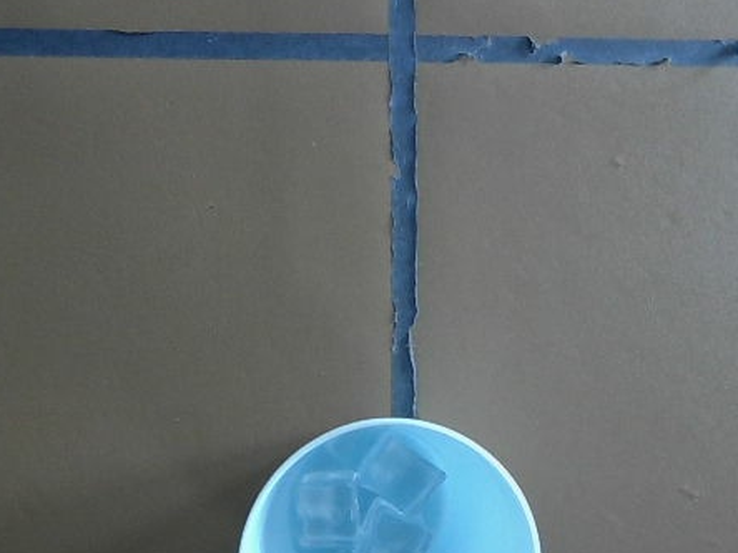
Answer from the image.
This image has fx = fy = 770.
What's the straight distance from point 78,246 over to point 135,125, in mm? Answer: Around 49 mm.
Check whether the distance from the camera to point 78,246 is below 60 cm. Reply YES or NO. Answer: YES.
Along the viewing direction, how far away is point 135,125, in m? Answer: Around 0.291 m.
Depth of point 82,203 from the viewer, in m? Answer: Around 0.287 m.
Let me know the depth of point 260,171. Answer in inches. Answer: Around 11.5 in.
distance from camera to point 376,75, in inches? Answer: Around 11.7 in.
